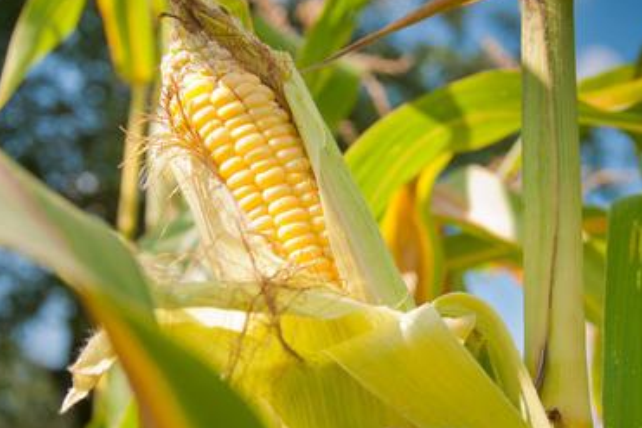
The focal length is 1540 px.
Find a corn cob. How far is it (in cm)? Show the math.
Position in the image: (250, 148)
Edges: (177, 6), (333, 283)
Apparent size = sqrt((333 - 177)^2 + (283 - 6)^2) = 318 px
Physical size ≈ 13.7 cm
Depth = focal length * physical size / apparent size = 1540 * 13.7 / 318 = 66.3 cm
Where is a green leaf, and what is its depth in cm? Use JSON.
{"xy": [495, 115], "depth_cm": 89.4}
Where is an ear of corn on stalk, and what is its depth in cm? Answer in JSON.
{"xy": [307, 265], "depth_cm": 63.9}
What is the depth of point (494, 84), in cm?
87.7
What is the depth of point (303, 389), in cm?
59.6
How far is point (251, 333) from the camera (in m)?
0.583
